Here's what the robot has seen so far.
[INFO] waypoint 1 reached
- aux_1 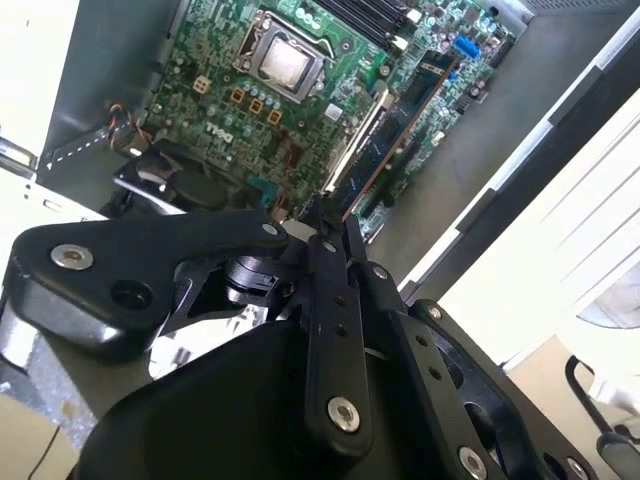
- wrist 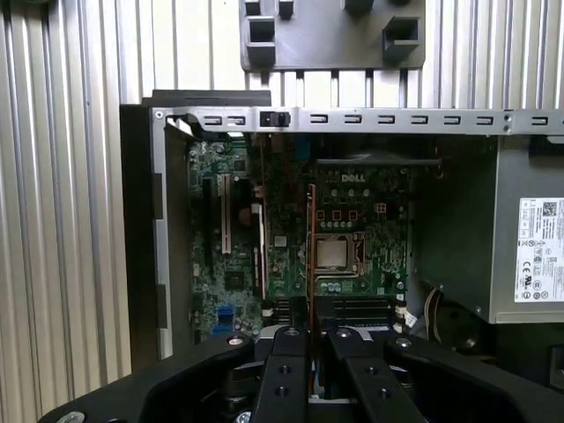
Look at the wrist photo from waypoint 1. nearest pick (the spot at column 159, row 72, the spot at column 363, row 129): spot at column 363, row 129
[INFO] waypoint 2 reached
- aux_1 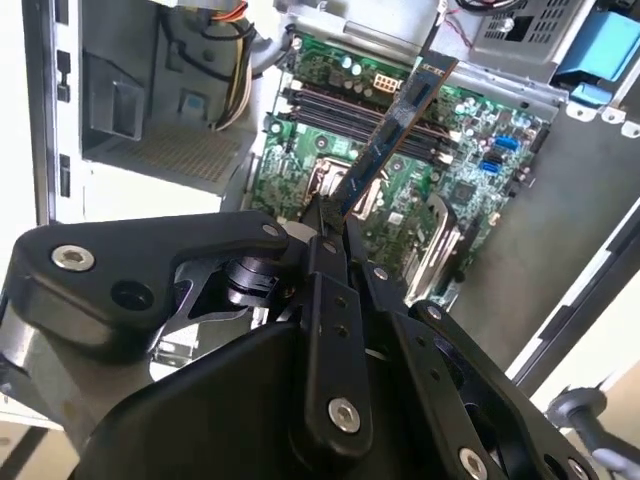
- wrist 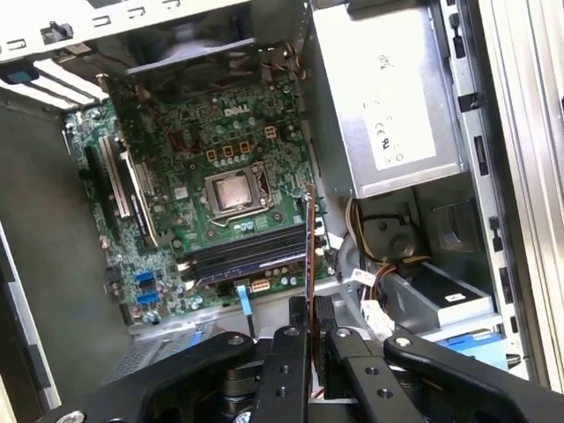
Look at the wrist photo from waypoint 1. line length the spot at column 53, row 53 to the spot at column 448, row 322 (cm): 54.9
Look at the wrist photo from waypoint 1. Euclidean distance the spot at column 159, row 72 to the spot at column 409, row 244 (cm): 34.2
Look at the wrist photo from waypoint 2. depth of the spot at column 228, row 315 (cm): 41.1
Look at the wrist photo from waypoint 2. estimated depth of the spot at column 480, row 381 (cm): 8.7
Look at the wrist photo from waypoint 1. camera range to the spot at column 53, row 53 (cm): 37.9
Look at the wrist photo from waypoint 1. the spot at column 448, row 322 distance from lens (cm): 41.7
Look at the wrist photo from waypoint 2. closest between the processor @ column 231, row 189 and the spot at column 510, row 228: spot at column 510, row 228
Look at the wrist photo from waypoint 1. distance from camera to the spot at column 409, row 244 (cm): 40.2
